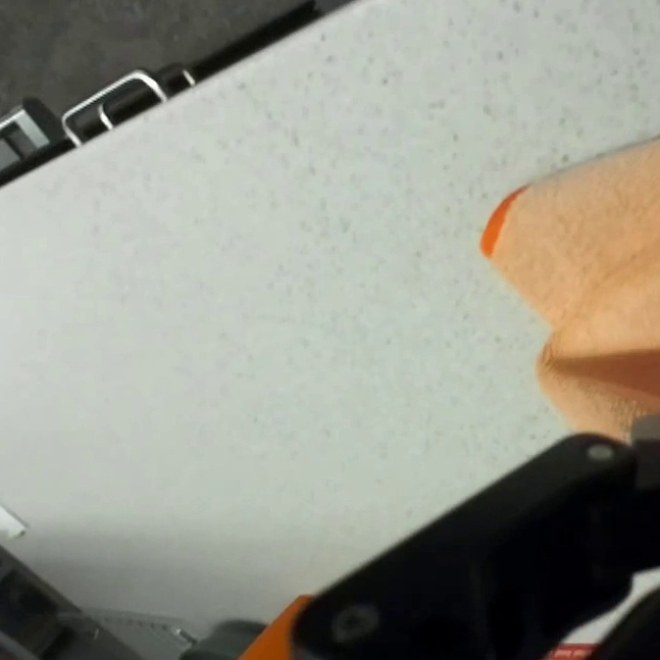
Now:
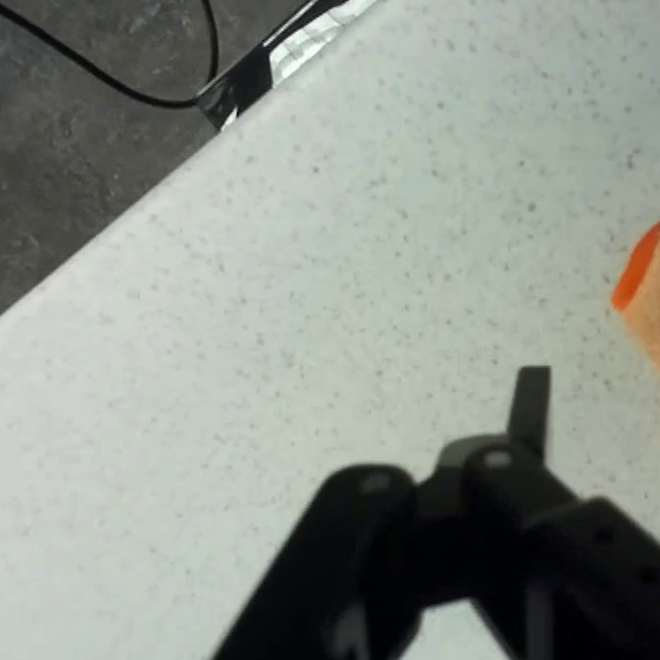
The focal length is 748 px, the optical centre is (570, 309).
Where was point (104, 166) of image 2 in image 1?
out of view
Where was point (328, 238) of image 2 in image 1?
[389, 142]
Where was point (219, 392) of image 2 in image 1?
[286, 236]
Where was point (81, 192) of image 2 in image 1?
out of view
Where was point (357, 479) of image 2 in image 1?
on the gripper
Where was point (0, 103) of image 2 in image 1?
out of view
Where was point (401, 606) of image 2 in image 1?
on the gripper
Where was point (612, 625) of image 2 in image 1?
on the gripper
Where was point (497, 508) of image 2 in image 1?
on the gripper
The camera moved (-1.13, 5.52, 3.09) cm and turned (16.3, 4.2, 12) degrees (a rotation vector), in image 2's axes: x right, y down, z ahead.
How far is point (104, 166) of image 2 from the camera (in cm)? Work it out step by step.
Match in image 1: out of view, so can't triangulate
Depth by eye ≈ 134.0 cm
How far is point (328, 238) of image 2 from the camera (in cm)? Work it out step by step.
Match in image 1: (389, 142)
Lens distortion: small
Corrected for the turn = (389, 142) rotated by (-16.3, -4.2, -12) degrees = (324, 402)
Shift in y = 402 - 238 = 164 px
Pixels from centre = 402 - 309 = 93 px
Depth = (focal length * move down - pixels from centre * move ahead) / shift = (748 * 5.52 - 93 * 3.09) / 164 = (4128.96 - 287.37) / 164 = 3841.59 / 164 = 23.4 cm
